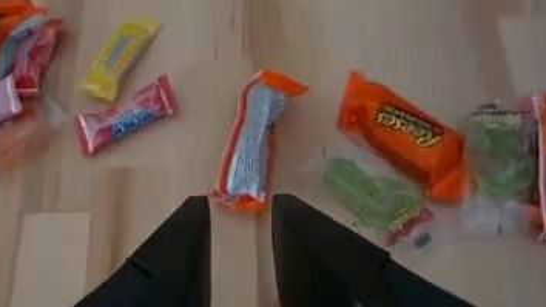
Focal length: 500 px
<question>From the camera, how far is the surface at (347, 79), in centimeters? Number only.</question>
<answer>29.1</answer>
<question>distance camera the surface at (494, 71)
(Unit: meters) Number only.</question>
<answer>0.291</answer>
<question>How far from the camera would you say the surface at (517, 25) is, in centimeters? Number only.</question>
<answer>29.9</answer>
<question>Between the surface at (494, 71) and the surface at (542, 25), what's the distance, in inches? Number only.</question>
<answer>1.6</answer>
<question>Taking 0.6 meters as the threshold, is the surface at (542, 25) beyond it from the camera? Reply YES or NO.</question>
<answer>NO</answer>
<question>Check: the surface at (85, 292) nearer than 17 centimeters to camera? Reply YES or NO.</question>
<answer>NO</answer>
